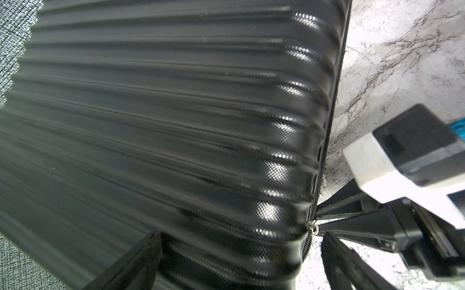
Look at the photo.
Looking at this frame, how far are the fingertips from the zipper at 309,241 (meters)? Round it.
Approximately 0.04 meters
